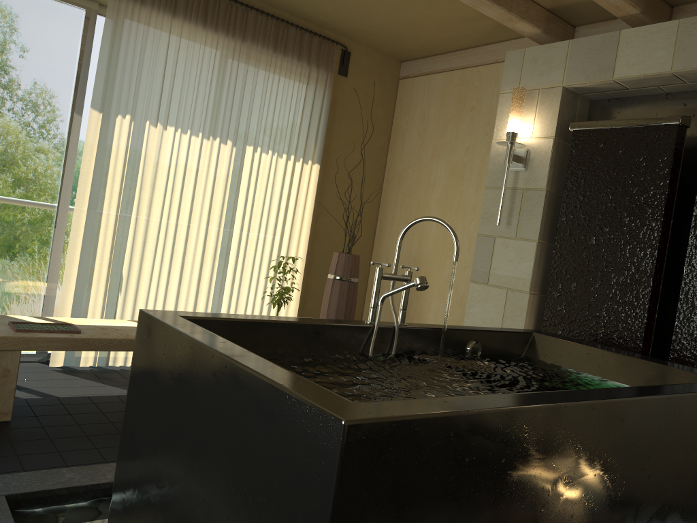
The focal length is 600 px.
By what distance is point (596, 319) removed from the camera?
324 cm

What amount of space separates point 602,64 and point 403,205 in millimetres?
2002

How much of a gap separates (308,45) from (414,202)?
4.81ft

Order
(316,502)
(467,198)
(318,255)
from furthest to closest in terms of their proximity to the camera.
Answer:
1. (318,255)
2. (467,198)
3. (316,502)

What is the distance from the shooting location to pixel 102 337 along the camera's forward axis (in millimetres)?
3001

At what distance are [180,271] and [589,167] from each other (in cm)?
269

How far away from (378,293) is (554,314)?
1.50 m

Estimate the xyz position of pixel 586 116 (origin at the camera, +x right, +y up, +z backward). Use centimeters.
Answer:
(147, 84, -373)

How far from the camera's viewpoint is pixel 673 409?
185cm

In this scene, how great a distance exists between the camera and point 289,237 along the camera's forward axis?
4664mm

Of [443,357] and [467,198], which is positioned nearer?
[443,357]

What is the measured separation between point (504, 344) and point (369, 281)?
240cm

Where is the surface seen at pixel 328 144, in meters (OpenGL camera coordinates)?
(-0.16, 0.86, -4.83)

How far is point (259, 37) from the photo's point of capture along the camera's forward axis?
4.32 metres

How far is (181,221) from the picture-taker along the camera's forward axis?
4103mm

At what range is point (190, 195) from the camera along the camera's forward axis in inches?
163

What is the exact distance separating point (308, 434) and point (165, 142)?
326cm

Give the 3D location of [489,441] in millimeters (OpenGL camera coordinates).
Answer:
(304, -409, -1304)

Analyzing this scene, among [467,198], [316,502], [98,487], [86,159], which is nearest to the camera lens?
[316,502]

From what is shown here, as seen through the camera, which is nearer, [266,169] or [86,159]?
[86,159]

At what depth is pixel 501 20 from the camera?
362cm

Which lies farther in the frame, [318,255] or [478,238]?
[318,255]

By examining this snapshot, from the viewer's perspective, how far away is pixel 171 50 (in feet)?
13.0
